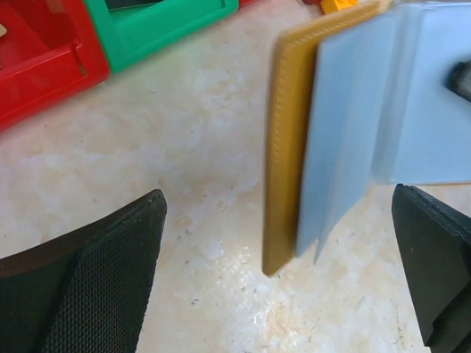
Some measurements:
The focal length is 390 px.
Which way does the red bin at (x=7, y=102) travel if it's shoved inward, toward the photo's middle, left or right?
Right
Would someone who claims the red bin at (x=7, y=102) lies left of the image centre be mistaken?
No
